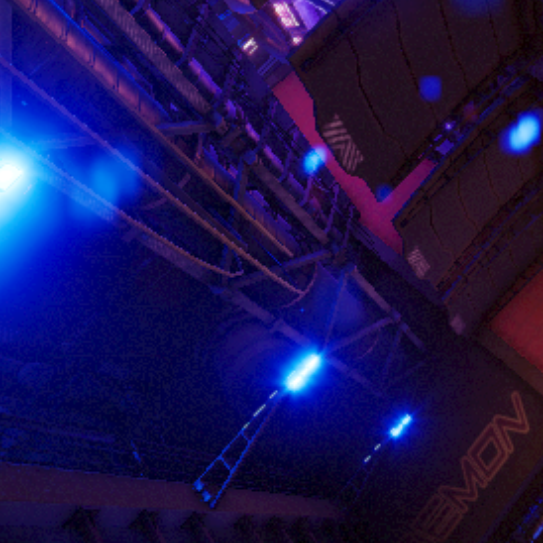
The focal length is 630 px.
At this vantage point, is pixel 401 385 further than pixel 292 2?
Yes

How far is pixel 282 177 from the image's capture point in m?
16.9

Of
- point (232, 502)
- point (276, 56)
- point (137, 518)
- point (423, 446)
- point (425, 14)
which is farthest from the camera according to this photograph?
point (276, 56)

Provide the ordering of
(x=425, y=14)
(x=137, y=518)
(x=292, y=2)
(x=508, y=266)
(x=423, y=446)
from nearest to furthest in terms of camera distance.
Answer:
(x=425, y=14) < (x=137, y=518) < (x=508, y=266) < (x=292, y=2) < (x=423, y=446)

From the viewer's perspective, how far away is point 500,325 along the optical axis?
19204mm

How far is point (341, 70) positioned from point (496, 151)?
595 centimetres

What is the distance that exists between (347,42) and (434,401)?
627 inches

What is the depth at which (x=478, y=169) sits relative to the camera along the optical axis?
12800mm

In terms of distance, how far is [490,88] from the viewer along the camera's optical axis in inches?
588

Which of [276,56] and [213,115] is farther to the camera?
[276,56]

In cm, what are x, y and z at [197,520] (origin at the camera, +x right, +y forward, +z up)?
(-114, 1292, -428)

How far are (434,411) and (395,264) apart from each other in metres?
4.91

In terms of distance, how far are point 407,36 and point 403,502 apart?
1619cm

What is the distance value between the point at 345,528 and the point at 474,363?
6235 mm

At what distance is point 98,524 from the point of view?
10.9 meters

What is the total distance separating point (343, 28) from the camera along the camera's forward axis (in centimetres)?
763

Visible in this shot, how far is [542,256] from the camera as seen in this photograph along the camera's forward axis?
19269 mm

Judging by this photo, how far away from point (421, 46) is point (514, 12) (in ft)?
7.30

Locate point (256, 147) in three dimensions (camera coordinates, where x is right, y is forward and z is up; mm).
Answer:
(-326, 15630, 3063)

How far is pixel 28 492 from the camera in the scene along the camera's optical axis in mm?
9605

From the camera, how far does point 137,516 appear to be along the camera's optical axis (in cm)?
1158

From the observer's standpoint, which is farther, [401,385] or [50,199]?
[401,385]

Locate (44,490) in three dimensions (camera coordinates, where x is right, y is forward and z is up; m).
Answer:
(-2.83, 9.90, -2.74)
